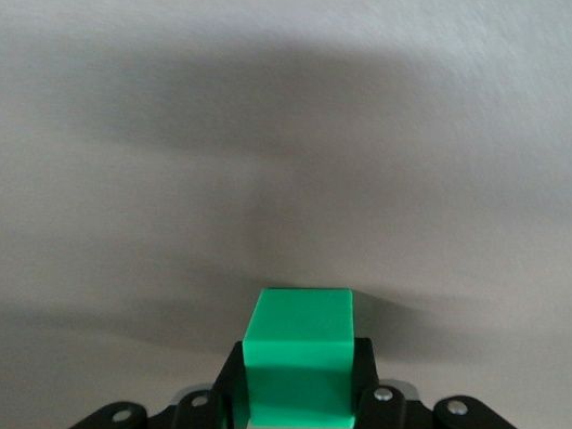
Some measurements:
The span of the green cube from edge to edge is three centimetres.
